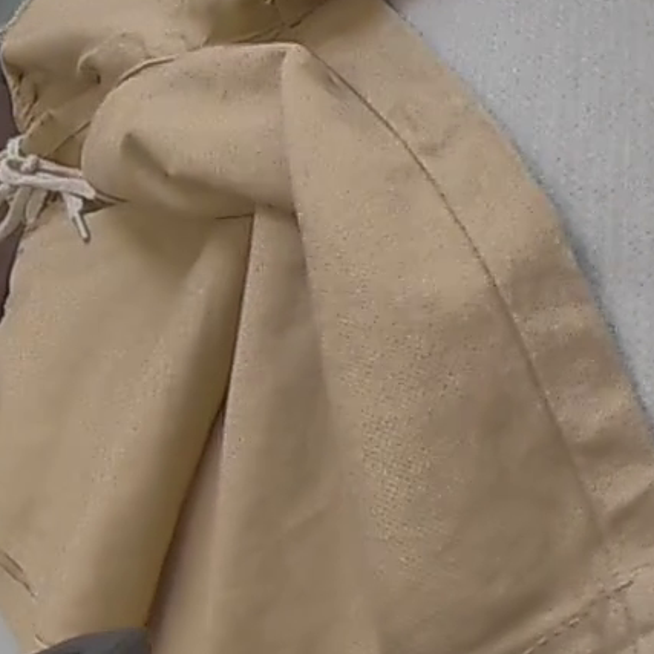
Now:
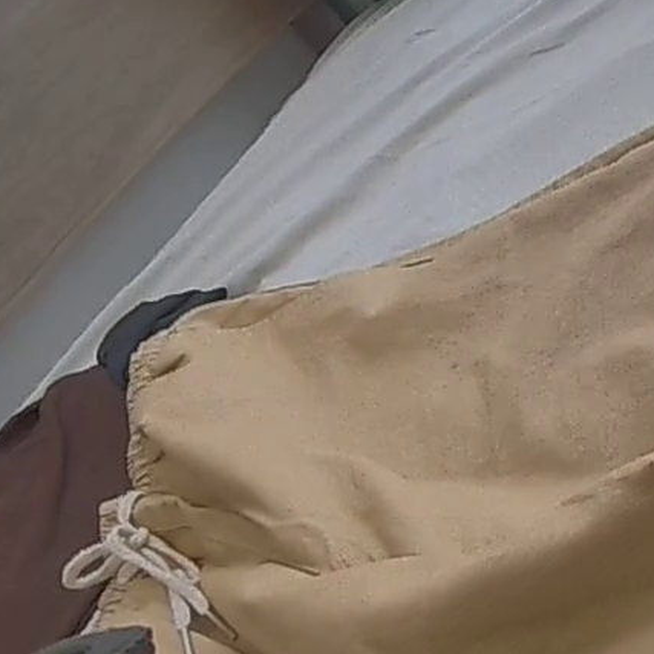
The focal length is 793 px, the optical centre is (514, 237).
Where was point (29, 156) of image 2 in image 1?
out of view
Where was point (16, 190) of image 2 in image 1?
out of view
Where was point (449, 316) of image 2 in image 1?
out of view
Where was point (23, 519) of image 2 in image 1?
out of view
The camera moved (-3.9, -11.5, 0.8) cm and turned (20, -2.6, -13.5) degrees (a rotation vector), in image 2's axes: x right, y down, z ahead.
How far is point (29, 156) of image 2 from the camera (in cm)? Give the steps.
In image 1: out of view, so can't triangulate
Depth by eye ≈ 97.5 cm
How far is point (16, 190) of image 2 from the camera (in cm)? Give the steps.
In image 1: out of view, so can't triangulate
Depth by eye ≈ 95.1 cm
